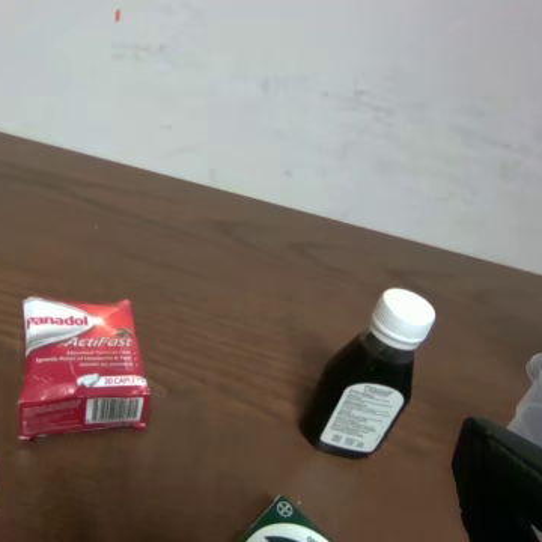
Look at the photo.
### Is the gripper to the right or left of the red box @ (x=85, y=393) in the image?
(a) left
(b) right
b

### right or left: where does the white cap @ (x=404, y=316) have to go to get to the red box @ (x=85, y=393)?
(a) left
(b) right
a

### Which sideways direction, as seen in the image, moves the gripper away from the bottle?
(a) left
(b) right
a

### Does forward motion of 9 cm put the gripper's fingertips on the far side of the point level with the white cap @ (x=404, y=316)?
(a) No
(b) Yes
a

